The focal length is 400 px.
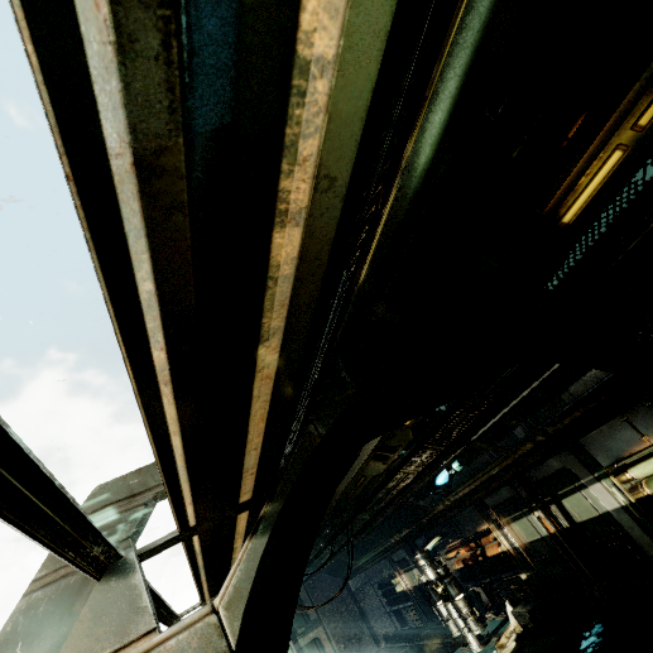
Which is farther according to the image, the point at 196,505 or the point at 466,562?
the point at 466,562

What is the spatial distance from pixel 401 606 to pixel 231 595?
58.2ft

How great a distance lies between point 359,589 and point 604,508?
1390cm

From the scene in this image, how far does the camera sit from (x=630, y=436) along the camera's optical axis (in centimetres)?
674

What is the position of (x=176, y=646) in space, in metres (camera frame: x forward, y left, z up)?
(1.85, 0.72, -1.52)

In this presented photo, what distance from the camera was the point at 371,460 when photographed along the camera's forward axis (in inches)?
279

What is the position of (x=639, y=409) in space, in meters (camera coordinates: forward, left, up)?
(6.52, -5.00, -1.35)

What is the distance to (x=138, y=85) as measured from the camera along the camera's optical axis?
1.85 feet

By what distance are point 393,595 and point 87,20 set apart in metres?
20.2

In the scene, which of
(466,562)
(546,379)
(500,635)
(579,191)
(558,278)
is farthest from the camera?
(466,562)

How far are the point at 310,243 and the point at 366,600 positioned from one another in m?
20.9

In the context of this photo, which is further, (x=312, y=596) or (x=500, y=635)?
(x=312, y=596)

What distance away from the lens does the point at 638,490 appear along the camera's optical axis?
22.6 feet

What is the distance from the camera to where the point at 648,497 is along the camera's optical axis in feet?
22.3

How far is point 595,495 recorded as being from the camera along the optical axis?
24.8ft

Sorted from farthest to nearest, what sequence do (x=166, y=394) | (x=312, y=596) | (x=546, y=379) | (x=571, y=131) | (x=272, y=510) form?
(x=312, y=596) → (x=546, y=379) → (x=571, y=131) → (x=272, y=510) → (x=166, y=394)

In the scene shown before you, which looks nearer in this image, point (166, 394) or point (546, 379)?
point (166, 394)

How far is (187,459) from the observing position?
1.55m

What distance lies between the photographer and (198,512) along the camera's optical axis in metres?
2.12

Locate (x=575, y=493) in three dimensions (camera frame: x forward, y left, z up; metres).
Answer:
(7.95, -4.89, -3.30)

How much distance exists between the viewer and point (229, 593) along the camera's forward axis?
2.03m

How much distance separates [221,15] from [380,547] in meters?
14.9

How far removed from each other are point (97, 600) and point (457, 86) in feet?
9.48
